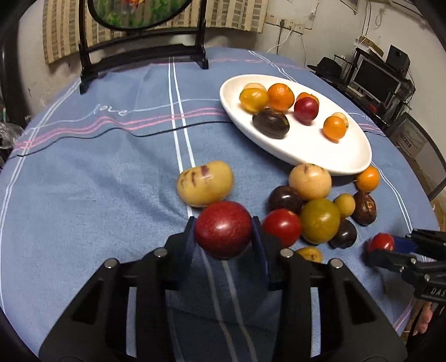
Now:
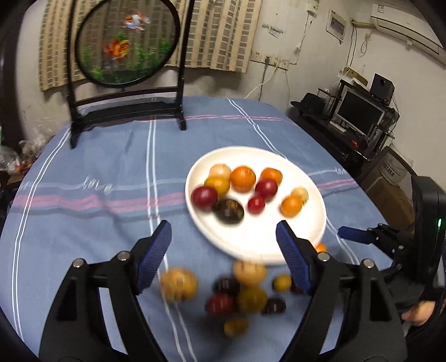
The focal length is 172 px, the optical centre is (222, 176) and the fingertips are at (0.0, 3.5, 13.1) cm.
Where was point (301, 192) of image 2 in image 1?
[342, 117]
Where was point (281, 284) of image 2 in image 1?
[346, 205]
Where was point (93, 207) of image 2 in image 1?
[104, 126]
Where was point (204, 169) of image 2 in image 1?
[237, 86]
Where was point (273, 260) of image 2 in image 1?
[334, 171]
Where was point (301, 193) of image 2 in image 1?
[342, 118]
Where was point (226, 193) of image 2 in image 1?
[265, 107]
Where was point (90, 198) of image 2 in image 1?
[101, 119]
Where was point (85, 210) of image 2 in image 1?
[94, 131]
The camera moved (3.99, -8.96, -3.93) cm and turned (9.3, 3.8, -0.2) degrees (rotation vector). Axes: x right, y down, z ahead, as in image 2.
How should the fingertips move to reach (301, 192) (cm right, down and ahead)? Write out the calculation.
Match in image 1: (342, 117)
Lens distortion: too large to triangulate
Depth by eye ≈ 28.9 cm
Right of the camera ≈ 14.4 cm
Down from the camera ≈ 2.8 cm
Offset = (right, down, depth) - fingertips = (14.4, 2.8, 28.9) - (0.0, 3.5, 13.1) = (14.4, -0.7, 15.8) cm
Would the fingertips close on that exact spot? no
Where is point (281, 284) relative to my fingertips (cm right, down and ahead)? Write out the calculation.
Match in image 1: (346, 205)
Lens distortion: too large to triangulate
Depth by eye ≈ 18.2 cm
Right of the camera ≈ 7.7 cm
Down from the camera ≈ 14.1 cm
Offset = (right, down, depth) - fingertips = (7.7, 14.1, 18.2) - (0.0, 3.5, 13.1) = (7.7, 10.6, 5.1) cm
Would the fingertips close on that exact spot? no
